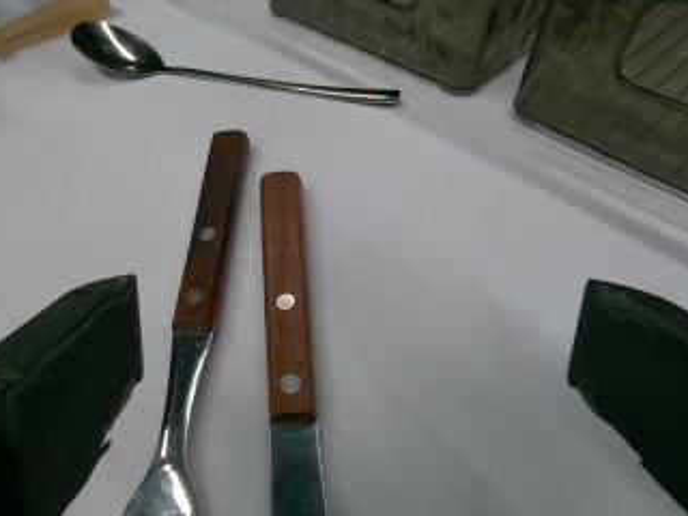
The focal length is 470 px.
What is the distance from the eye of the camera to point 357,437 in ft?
0.42

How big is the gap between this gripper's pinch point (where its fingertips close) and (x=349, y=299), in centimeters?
4.4

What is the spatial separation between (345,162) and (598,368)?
5.36 inches

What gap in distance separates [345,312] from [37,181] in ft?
0.50

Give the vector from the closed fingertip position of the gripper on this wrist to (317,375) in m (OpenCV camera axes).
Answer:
(-0.008, 0.029, 0.028)

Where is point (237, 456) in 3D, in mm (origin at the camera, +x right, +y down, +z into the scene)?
(-29, 54, 125)

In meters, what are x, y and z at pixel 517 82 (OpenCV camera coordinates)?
(0.083, -0.085, 0.232)

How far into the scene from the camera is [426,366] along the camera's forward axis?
0.14 metres

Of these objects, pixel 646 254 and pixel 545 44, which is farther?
pixel 545 44

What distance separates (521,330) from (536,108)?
10.8 centimetres

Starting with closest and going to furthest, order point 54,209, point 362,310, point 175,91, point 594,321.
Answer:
point 594,321 → point 362,310 → point 54,209 → point 175,91

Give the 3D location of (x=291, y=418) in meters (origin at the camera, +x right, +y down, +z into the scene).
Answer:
(-0.014, 0.043, 0.126)

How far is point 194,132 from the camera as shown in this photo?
0.22 meters

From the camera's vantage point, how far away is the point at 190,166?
7.90 inches

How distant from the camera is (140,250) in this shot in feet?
0.56

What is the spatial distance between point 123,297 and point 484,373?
0.339ft

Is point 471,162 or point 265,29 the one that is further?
point 265,29

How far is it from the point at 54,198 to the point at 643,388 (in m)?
0.21

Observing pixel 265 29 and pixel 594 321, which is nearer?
pixel 594 321

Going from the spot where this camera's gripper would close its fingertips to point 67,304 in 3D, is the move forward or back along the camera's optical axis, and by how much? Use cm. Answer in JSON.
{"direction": "back", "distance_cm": 4.1}

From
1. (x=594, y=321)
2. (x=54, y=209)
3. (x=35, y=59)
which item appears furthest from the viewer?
(x=35, y=59)

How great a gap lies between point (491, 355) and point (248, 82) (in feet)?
0.59

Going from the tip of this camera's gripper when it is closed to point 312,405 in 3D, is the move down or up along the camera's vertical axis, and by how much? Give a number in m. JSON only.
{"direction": "down", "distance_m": 0.033}

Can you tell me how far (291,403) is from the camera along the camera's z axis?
0.13m

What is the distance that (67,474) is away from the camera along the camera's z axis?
62mm

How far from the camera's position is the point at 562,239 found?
0.559ft

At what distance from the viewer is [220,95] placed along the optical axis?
0.23 meters
